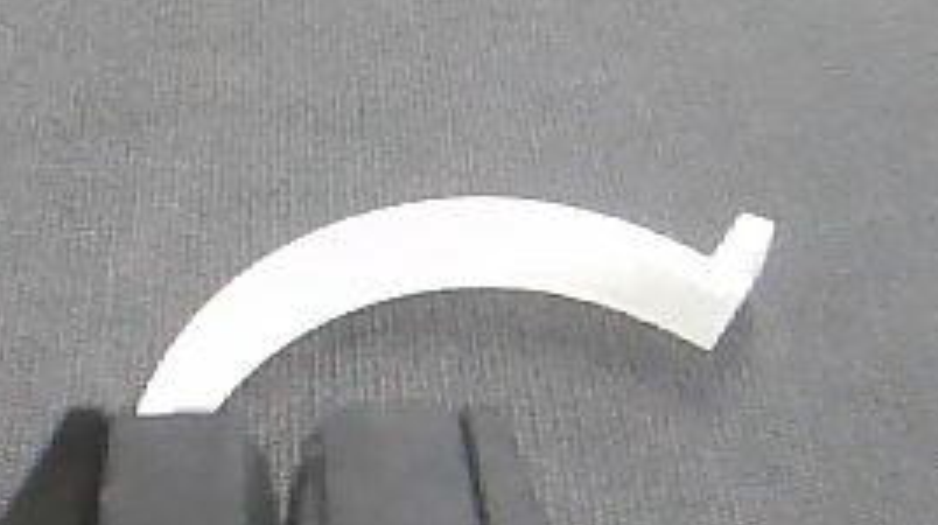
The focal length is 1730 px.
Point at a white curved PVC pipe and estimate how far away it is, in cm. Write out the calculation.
Pixel: (355, 264)
Edges: (190, 322), (766, 249)
Apparent size = sqrt((766 - 190)**2 + (322 - 249)**2) = 581 px
Real size ~ 13.0 cm
Depth = focal length * real size / apparent size = 1730 * 13.0 / 581 = 38.7 cm
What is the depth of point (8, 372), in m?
0.390
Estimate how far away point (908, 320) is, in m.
0.403
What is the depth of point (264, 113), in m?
0.455
